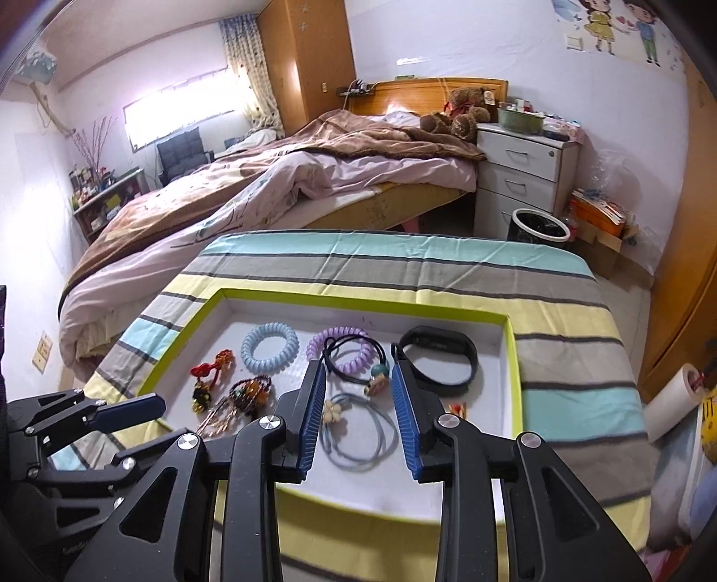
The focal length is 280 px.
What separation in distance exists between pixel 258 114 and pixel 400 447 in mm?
2991

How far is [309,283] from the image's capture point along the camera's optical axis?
30.4 cm

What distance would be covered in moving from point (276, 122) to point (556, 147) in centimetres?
249.9

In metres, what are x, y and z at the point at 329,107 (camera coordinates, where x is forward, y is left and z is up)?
(1.934, 0.229, 1.656)

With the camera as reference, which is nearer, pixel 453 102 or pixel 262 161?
pixel 453 102

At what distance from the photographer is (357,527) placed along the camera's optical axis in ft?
0.400

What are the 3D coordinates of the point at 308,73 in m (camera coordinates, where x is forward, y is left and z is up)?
(1.674, 0.397, 1.869)

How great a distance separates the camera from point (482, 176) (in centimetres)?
104.8

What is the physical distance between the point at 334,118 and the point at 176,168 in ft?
4.882

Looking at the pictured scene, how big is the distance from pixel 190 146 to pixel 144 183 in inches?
21.84

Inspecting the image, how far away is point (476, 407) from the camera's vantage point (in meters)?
0.170

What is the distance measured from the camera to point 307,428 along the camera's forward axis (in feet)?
0.262

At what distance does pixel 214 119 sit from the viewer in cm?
205.2

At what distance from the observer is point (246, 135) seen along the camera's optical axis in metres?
2.253

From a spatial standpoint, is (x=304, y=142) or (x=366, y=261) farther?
(x=304, y=142)

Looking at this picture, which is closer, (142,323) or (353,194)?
(142,323)

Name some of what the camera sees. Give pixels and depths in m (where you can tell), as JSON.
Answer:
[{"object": "purple coil band", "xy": [334, 340]}, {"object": "black wristband", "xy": [442, 361], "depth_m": 0.204}, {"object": "bin", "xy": [540, 228]}, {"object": "blue coil band", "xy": [270, 348]}, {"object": "bed", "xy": [269, 188], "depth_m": 0.666}]

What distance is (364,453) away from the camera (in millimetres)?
158
